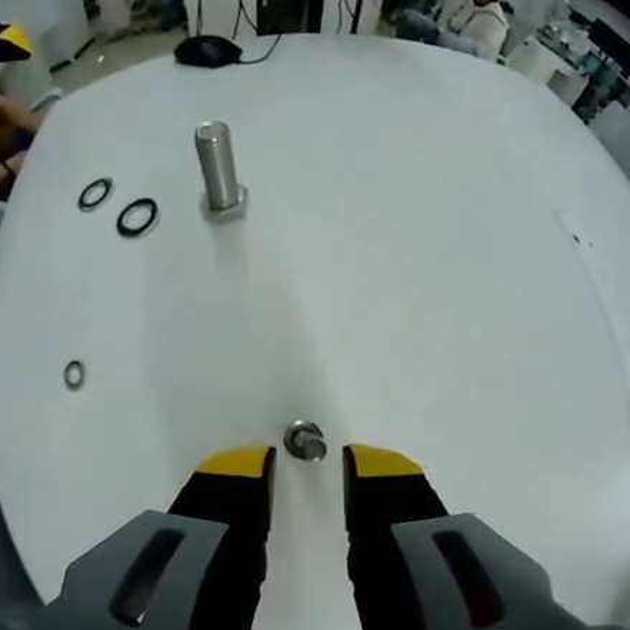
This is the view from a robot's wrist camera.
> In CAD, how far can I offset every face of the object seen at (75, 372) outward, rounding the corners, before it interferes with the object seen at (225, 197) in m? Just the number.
0.13
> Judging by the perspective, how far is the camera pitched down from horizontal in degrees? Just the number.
69
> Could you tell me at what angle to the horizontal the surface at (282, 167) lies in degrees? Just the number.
0
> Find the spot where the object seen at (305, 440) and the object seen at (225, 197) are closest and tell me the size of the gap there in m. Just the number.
0.13
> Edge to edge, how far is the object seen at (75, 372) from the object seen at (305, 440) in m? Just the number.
0.13
